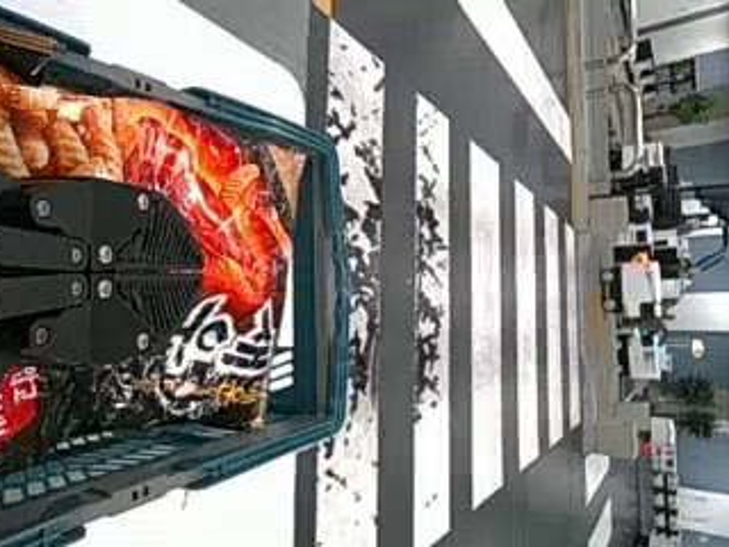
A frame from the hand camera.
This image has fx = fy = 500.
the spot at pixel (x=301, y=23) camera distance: 5.7 ft.
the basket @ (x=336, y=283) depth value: 1.2 ft.
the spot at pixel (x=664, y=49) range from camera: 42.9 ft.
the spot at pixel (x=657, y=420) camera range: 34.8 ft.
